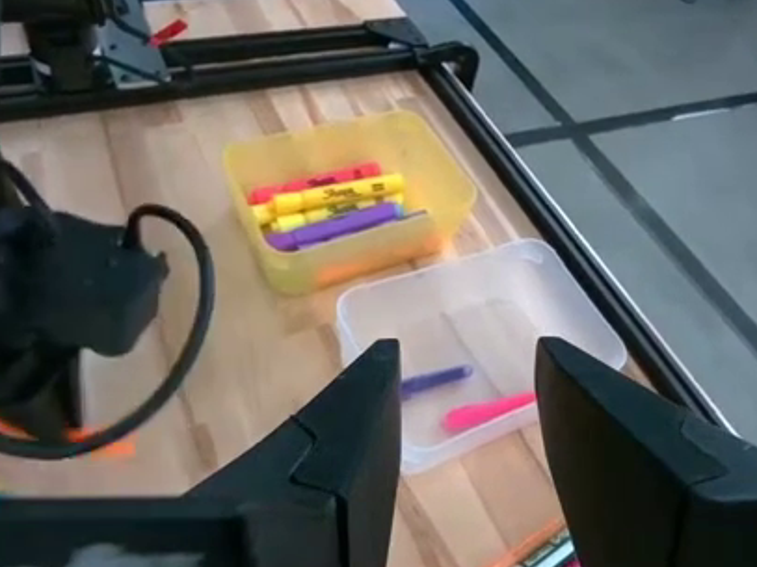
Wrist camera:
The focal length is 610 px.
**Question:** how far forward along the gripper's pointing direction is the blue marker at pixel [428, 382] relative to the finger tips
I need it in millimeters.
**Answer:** 308 millimetres

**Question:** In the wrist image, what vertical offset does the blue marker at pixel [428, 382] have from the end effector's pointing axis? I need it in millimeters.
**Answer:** down by 189 millimetres

